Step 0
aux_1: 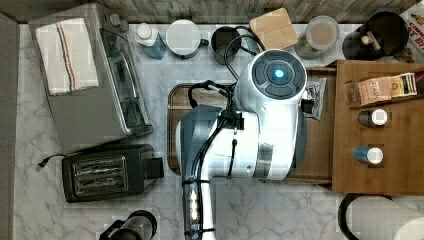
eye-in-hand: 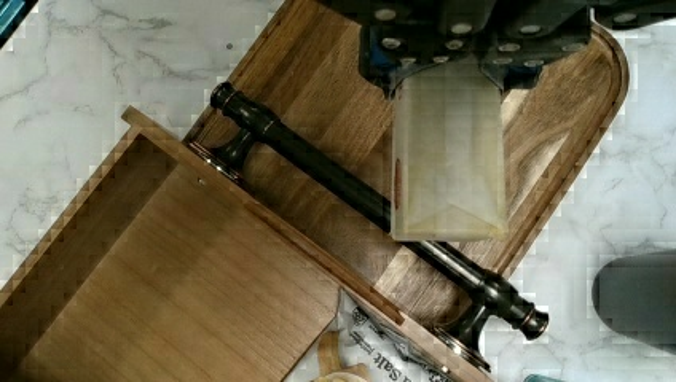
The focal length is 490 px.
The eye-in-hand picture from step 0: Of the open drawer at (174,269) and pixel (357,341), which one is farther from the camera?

the open drawer at (174,269)

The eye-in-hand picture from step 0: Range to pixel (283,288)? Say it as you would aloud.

forty-three centimetres

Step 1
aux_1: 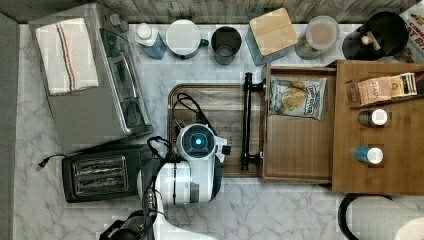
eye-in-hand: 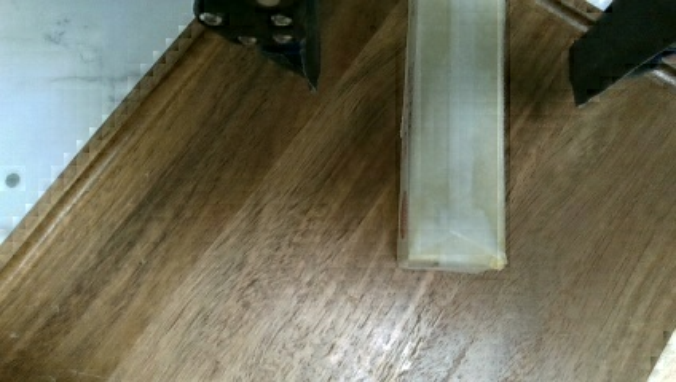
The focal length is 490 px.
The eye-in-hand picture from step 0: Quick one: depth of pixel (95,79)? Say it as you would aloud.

forty-nine centimetres

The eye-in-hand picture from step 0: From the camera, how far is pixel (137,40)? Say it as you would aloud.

fifty centimetres

